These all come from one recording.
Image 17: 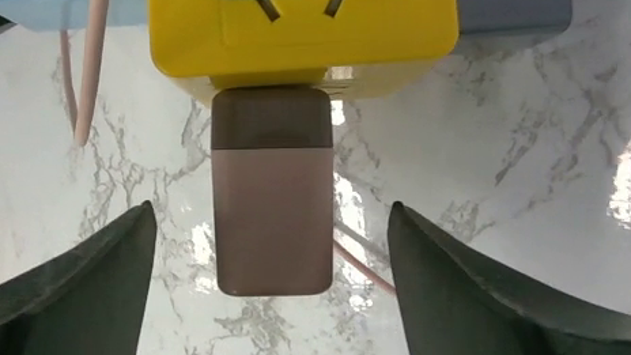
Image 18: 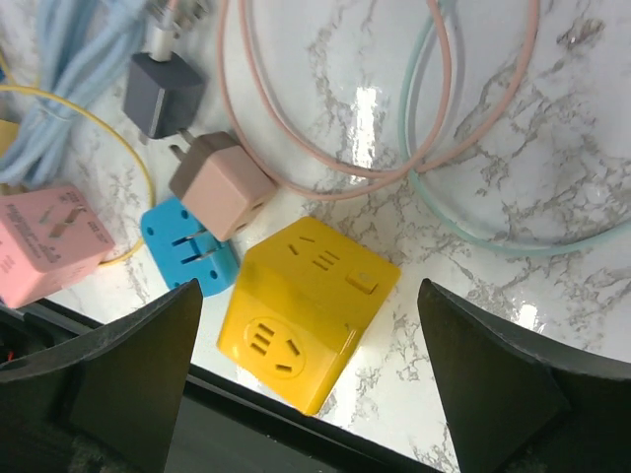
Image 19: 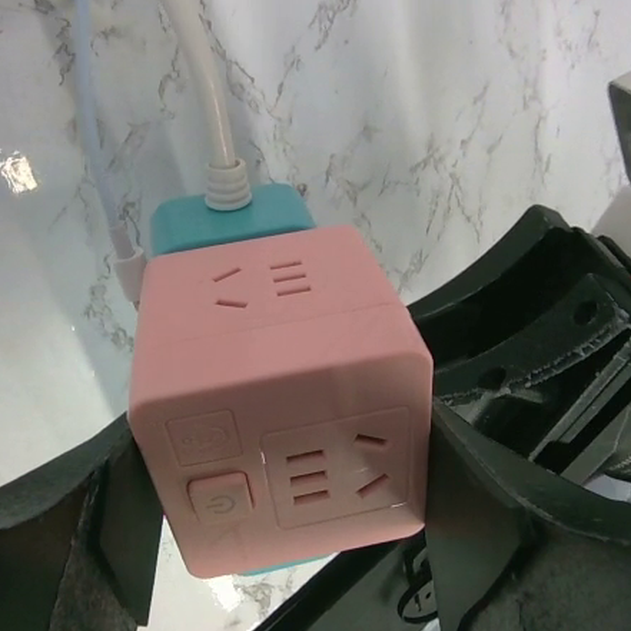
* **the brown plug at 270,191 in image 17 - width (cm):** 2.6
